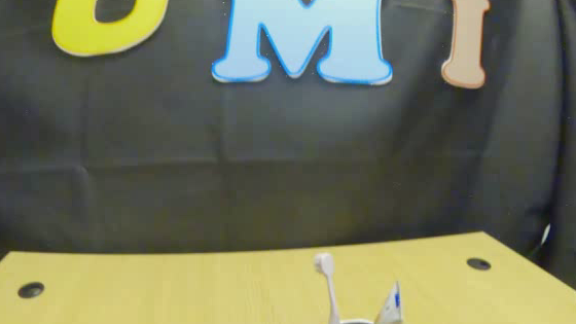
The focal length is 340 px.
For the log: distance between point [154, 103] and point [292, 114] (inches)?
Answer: That's roughly 9.8 in.
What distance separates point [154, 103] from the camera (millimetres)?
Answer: Roughly 545 mm from the viewpoint.
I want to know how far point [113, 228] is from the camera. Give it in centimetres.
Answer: 58.4 cm or so.
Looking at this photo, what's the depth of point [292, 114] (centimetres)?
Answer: Point [292, 114] sits about 59.0 cm away.
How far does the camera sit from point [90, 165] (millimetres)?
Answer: That's 546 mm.
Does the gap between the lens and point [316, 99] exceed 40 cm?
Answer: Yes.
